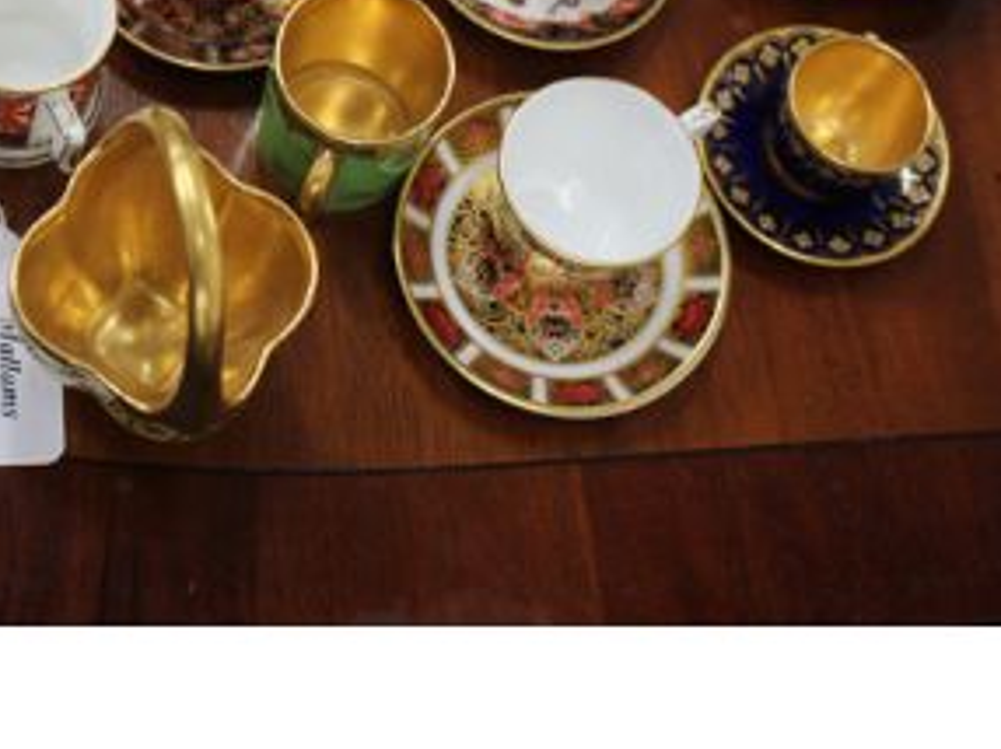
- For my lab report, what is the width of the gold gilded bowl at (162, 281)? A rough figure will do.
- 8 cm
